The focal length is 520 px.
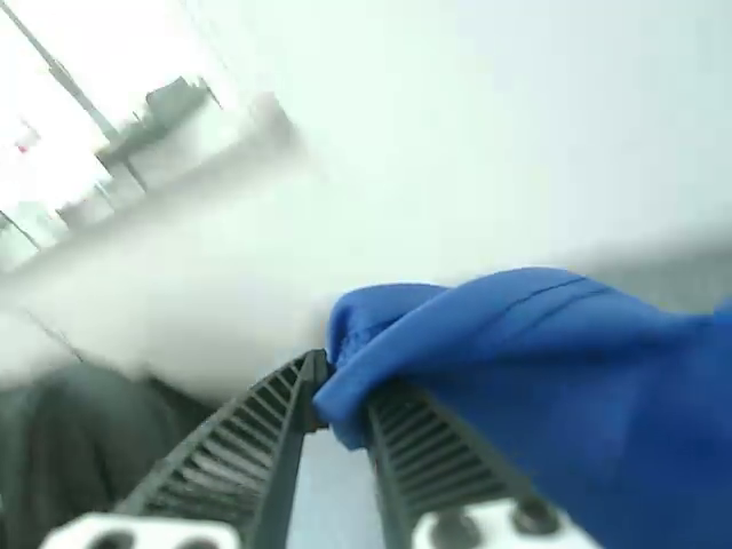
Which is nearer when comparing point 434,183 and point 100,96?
point 434,183

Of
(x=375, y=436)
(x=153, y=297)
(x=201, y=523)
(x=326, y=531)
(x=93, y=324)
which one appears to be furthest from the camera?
(x=93, y=324)

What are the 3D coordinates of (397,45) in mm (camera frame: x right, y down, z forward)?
(30, -205, 463)

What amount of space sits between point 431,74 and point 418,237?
18.1 cm

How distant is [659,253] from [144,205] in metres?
0.619

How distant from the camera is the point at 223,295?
0.781 meters

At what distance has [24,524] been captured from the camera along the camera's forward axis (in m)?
0.738

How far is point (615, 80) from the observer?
0.417 meters

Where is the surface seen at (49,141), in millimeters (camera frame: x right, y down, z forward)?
(-444, -190, 733)

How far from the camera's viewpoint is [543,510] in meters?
0.077

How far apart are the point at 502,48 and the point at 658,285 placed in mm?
253

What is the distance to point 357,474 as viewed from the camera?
48.7cm

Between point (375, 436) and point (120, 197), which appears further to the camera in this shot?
point (120, 197)

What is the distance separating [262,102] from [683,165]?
15.83 inches

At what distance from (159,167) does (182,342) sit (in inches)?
13.85

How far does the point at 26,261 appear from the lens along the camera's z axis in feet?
2.965

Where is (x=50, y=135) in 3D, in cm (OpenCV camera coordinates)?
(-44.1, -19.7, 73.0)

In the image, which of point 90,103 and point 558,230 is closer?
point 558,230

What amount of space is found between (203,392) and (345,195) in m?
0.573

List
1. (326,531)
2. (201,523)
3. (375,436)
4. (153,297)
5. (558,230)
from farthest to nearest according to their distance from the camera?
(153,297)
(558,230)
(326,531)
(375,436)
(201,523)

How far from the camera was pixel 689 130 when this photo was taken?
16.54 inches

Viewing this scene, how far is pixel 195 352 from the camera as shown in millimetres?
904

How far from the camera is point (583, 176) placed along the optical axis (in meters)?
0.476
